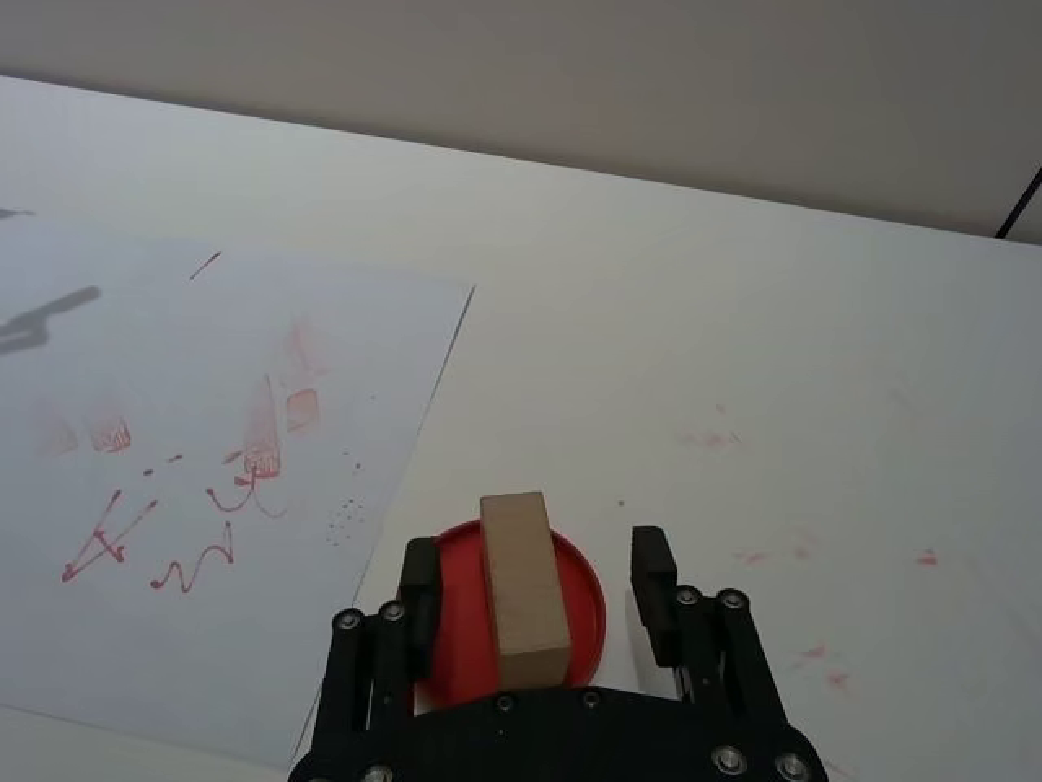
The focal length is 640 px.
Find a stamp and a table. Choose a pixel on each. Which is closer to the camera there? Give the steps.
Stamp: pixel (525, 587), depth ≈ 15.4 cm
Table: pixel (780, 375), depth ≈ 27.7 cm
Compare the depths: 15.4 < 27.7
Closer: stamp
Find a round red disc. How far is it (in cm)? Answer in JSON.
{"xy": [583, 613], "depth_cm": 18.9}
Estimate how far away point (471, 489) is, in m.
0.233
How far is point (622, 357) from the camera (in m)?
0.278
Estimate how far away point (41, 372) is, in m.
0.254
